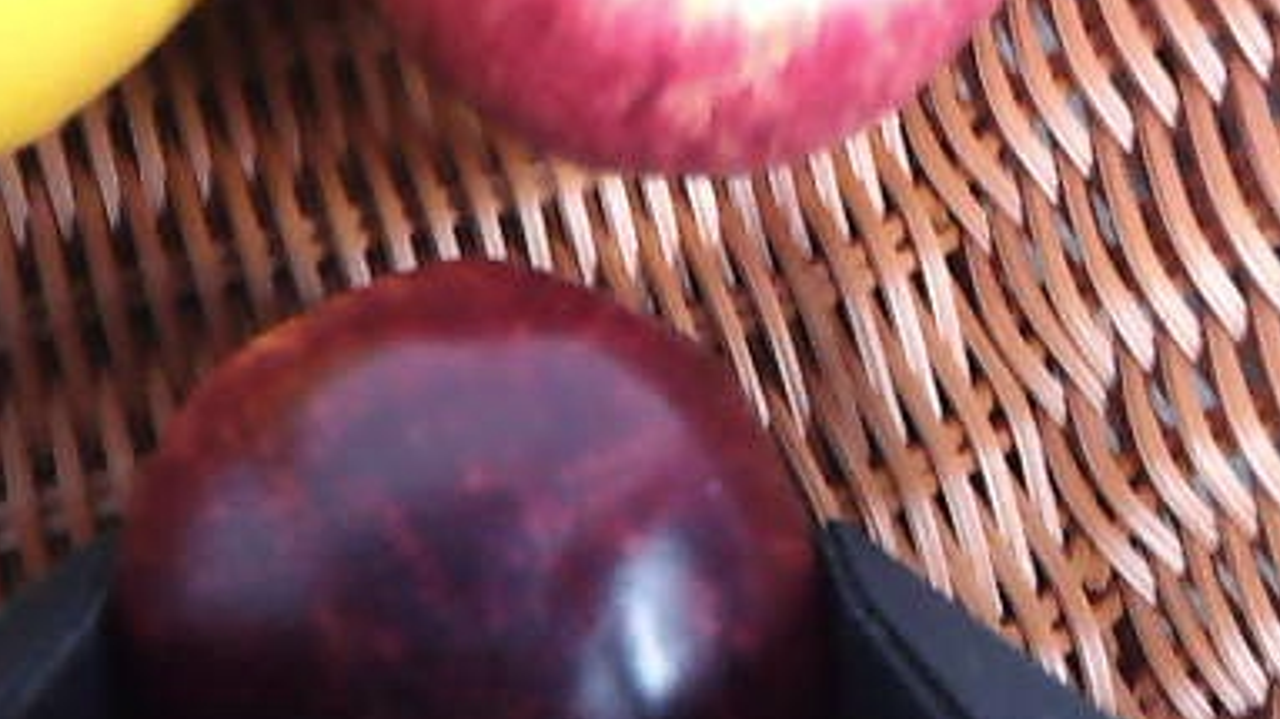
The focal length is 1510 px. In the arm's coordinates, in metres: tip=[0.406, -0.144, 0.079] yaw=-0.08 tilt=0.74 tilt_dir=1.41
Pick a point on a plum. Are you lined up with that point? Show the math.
Plum: at (476, 637)
Going straight down, the gripper lands at: (492, 574)
Gap right in the picture ≈ -0.003 m
Gap up in the picture ≈ -0.007 m
Picture right, in the arm's axes = (cos(yaw), sin(yaw)) = (cos(-0.08), sin(-0.08)) = (0.997, -0.080)
Picture up, in the arm's axes = (-sin(yaw), cos(yaw)) = (0.080, 0.997)
Move = gap right * picture right + gap up * picture up = -0.003 * (0.997, -0.080) + (-0.007) * (0.080, 0.997) = (-0.004, -0.007) m
New position = tip + move = (0.406, -0.144) + (-0.004, -0.007) = (0.402, -0.151) m
Distance to move = sqrt((-0.004)^2 + (-0.007)^2) = 0.008 m
Lined up (within 0.02 m)? 0.008 < 0.02, so yes
